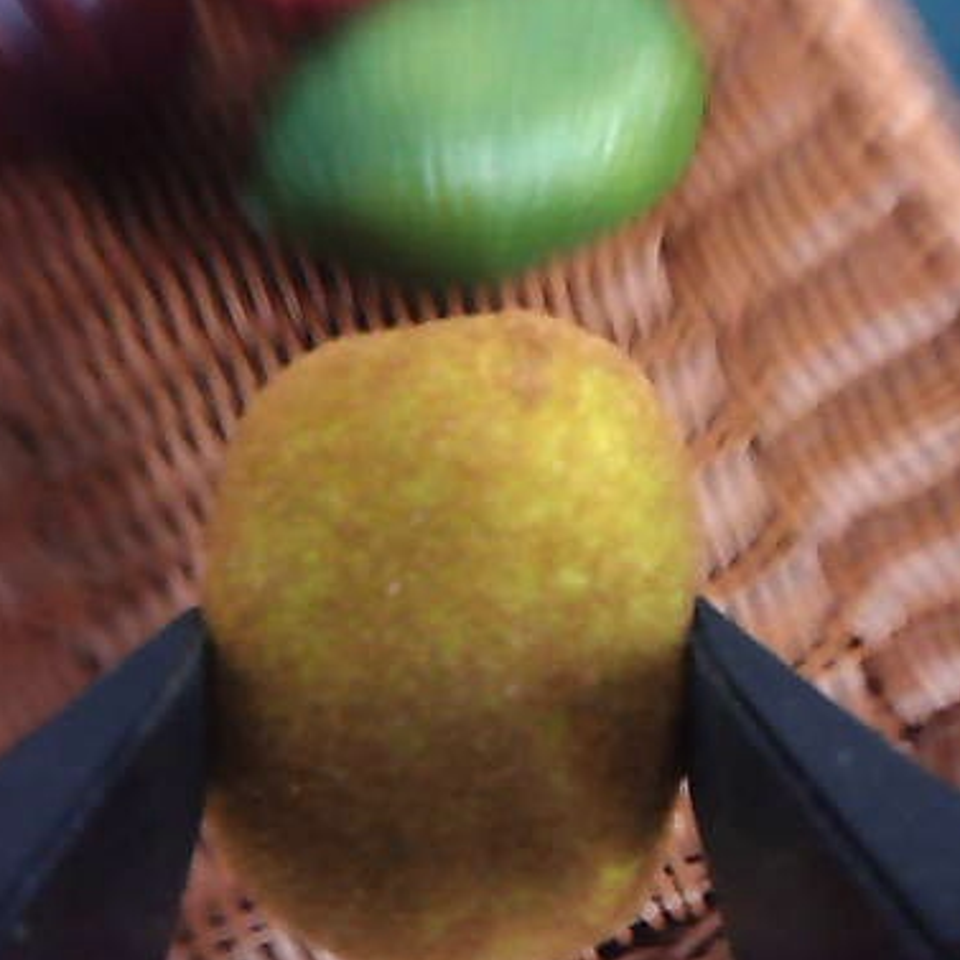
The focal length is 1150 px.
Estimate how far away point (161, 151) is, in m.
0.231
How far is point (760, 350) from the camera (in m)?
0.219
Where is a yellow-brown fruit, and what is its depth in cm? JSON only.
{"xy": [446, 627], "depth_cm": 10.3}
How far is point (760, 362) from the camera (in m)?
0.220
